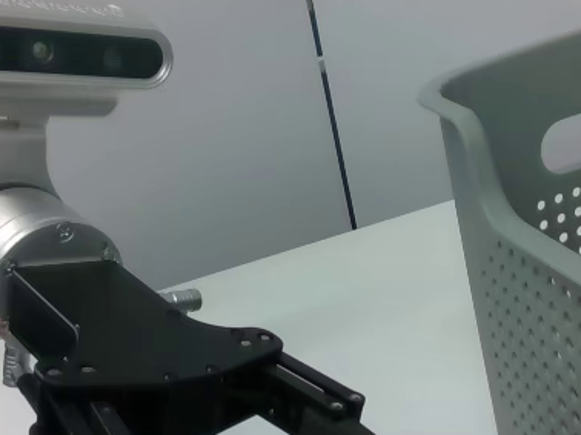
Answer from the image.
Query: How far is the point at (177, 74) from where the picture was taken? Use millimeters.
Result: 810 millimeters.
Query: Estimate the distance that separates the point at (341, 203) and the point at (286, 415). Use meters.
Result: Around 0.551 meters, point to point.
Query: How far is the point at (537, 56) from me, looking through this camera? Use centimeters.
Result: I'd say 43.1 centimeters.
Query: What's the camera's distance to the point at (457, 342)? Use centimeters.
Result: I'd estimate 57.9 centimeters.
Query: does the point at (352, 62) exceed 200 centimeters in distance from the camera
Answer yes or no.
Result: No
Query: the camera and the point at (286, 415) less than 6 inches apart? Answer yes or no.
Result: No
